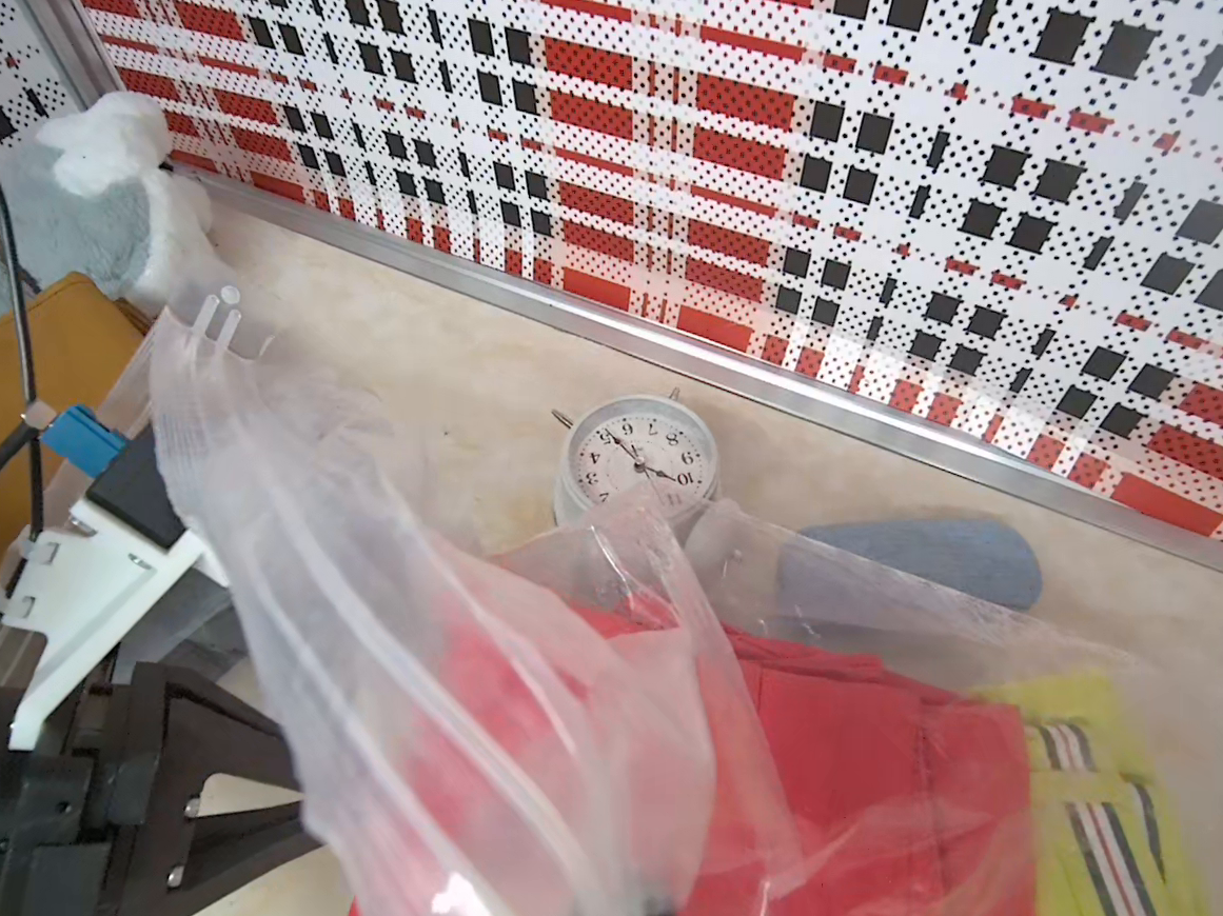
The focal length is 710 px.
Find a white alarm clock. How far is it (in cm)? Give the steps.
Pixel: (639, 441)
Edges: (562, 464), (715, 444)
Apparent size = √((715 − 562)² + (464 − 444)²) = 154 px
Physical size ≈ 10.4 cm
Distance from the camera = focal length × physical size ÷ apparent size = 710 × 10.4 ÷ 154 = 47.9 cm
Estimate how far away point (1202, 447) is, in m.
0.478
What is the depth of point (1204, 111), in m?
0.358
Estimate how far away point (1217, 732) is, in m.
0.430
